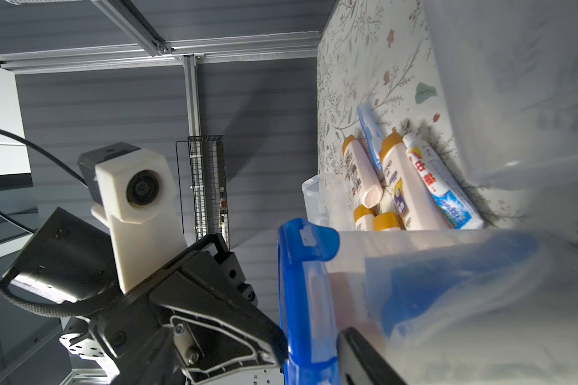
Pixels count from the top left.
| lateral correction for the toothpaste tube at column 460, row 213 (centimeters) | right 14.9 |
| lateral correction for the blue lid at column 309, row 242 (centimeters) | right 2.2 |
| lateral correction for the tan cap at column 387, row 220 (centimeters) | right 14.4 |
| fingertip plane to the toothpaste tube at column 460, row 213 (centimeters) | 9.6 |
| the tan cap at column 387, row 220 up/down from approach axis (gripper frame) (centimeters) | down 4.9 |
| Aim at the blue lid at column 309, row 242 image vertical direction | up |
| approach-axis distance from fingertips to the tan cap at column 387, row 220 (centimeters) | 17.5 |
